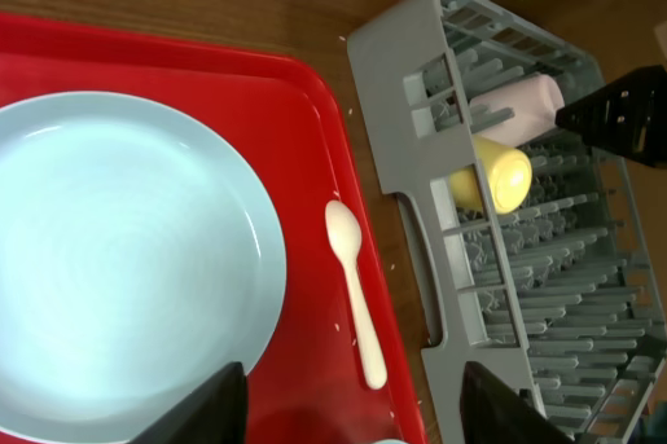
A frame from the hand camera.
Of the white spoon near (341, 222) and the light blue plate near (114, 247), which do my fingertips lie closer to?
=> The light blue plate
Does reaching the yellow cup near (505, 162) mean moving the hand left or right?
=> Right
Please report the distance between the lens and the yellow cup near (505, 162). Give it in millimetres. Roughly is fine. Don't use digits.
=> Three hundred forty-two millimetres
